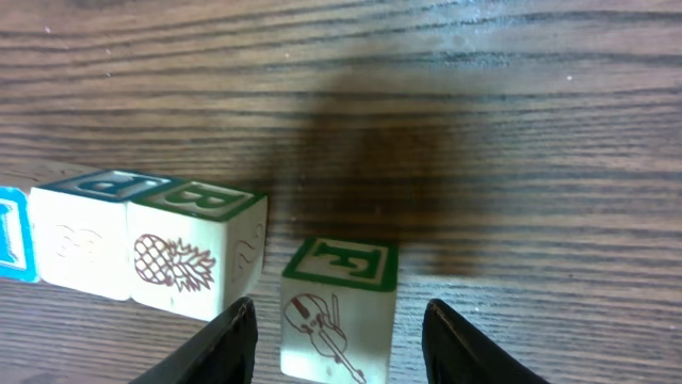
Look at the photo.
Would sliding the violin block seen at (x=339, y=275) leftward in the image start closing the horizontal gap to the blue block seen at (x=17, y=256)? yes
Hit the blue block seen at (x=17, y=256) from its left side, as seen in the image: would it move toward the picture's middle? yes
